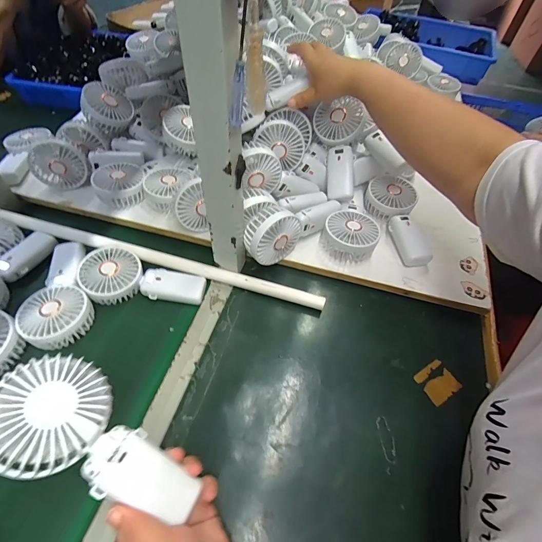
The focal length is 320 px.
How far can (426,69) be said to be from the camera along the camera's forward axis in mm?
882

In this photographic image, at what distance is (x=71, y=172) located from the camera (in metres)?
0.570

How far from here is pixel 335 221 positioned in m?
0.512

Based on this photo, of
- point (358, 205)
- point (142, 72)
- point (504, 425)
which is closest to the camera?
point (504, 425)

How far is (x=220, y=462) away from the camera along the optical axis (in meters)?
0.361

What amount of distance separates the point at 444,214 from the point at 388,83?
0.271 meters

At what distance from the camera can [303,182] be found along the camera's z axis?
0.553 meters

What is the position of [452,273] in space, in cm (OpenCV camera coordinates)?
(29.3, 0.5, 51.5)

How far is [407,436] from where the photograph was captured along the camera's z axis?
1.291 ft

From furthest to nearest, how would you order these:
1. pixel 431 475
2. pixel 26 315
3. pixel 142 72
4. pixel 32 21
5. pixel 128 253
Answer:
pixel 32 21
pixel 142 72
pixel 128 253
pixel 26 315
pixel 431 475

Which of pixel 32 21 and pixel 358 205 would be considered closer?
pixel 358 205

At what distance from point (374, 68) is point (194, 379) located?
18.73 inches

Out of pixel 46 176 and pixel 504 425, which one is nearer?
pixel 504 425

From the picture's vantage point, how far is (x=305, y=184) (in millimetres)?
558

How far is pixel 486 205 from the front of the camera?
0.345 meters

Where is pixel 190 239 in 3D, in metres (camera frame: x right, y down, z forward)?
(-0.138, -0.053, 0.548)

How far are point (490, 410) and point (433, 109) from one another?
0.339m

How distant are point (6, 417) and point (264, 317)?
0.310 m

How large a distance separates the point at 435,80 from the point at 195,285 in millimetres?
866

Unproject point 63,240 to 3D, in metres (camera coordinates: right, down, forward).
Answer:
(-0.349, -0.051, 0.538)

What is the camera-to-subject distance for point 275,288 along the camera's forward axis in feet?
1.592

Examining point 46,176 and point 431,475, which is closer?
point 431,475

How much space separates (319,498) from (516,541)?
0.204m
